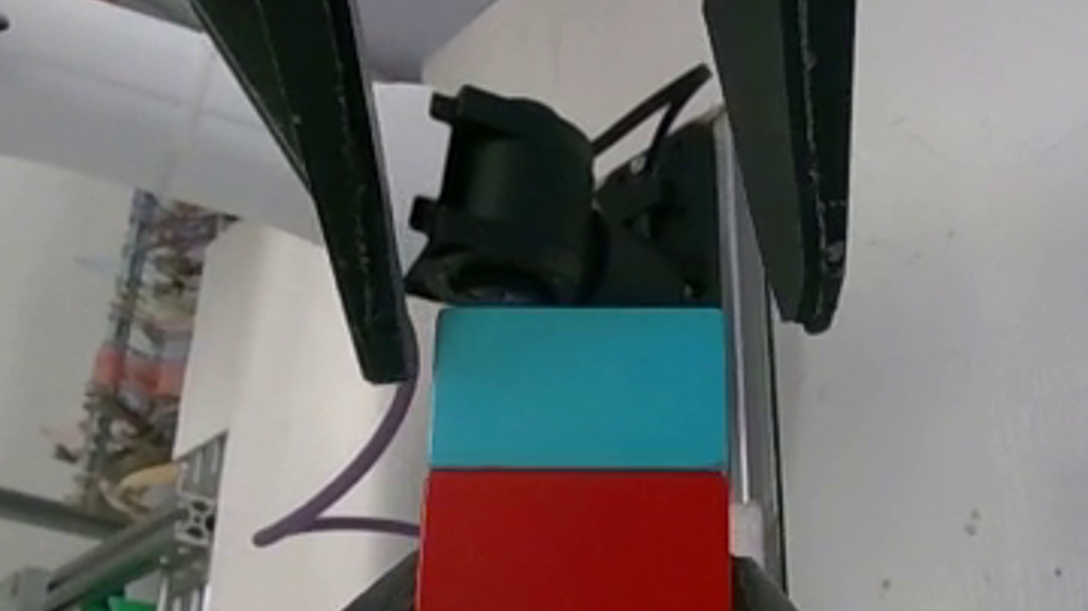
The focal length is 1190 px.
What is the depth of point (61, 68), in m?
0.397
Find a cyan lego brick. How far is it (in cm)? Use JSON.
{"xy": [536, 388], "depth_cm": 12.6}
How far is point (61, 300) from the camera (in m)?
2.339
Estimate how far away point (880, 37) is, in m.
0.525
